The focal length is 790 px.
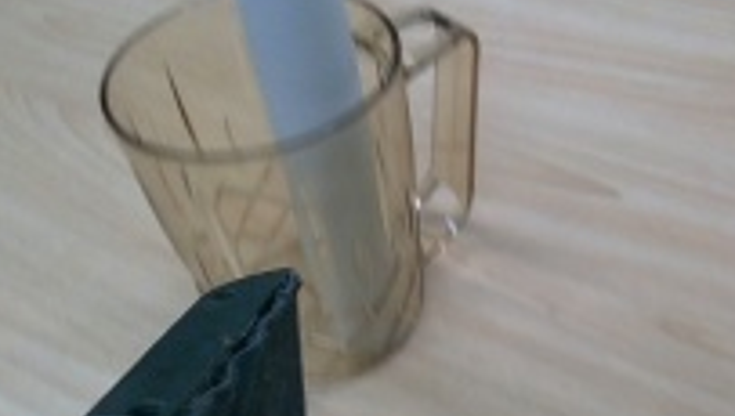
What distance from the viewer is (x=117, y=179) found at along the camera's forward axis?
349 millimetres

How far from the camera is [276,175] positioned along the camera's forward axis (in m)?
0.192

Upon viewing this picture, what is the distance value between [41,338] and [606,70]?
0.837ft

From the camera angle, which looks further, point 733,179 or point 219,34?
point 733,179

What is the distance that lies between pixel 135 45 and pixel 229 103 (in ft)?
0.100

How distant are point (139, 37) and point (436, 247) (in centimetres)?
12.2

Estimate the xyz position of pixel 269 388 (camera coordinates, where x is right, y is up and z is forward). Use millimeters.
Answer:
(-10, -20, 87)

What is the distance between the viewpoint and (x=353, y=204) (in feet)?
0.689

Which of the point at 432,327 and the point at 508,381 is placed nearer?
the point at 508,381

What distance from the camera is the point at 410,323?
262mm

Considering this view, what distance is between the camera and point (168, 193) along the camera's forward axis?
0.662 ft

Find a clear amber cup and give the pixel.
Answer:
[269,197]

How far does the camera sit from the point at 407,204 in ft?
0.761

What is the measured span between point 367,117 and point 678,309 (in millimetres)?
132

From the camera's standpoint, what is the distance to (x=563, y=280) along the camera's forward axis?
0.887ft

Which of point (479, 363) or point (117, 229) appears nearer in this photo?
point (479, 363)

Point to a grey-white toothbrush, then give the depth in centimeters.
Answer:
(302,34), 18.1 centimeters

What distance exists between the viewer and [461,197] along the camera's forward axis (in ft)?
0.918

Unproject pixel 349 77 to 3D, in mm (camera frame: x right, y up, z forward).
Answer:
(-3, 30, 191)
